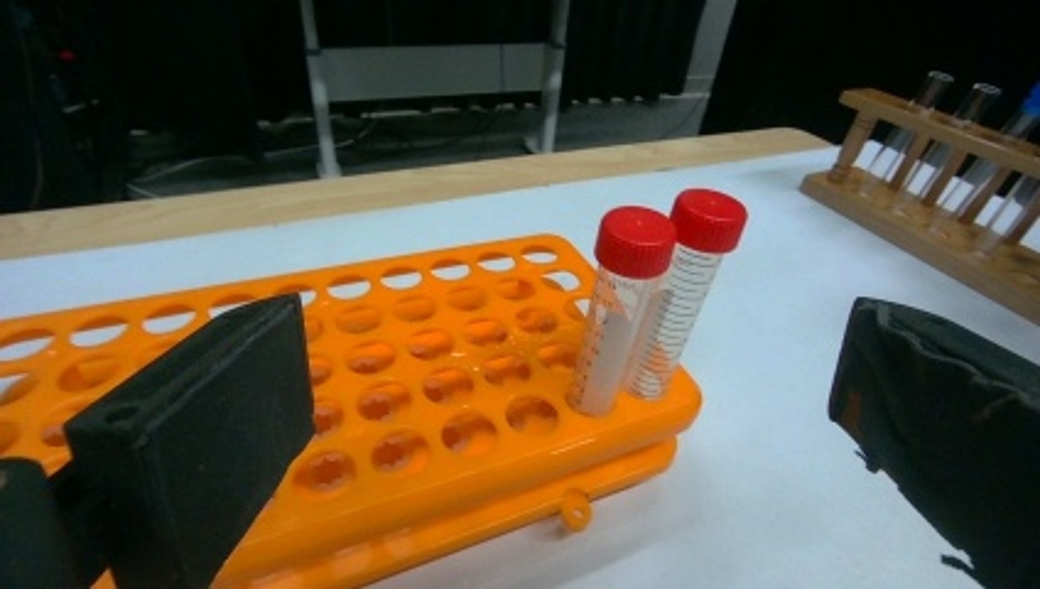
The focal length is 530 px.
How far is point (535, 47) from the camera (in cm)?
173.2
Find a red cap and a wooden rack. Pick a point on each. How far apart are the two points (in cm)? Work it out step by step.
Red cap: pixel (636, 229), depth ≈ 14.2 cm
Wooden rack: pixel (987, 258), depth ≈ 36.3 cm
Offset in the image plane ≈ 29.0 cm
Depth offset = 36.3 - 14.2 = 22.1 cm
Straight-line distance = √(offset in the image plane² + depth offset²) = √(29.0² + 22.1²) = 36.5 cm
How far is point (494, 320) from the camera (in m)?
0.219
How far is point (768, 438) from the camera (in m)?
0.243
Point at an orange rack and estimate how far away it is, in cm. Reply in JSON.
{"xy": [452, 452], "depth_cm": 16.7}
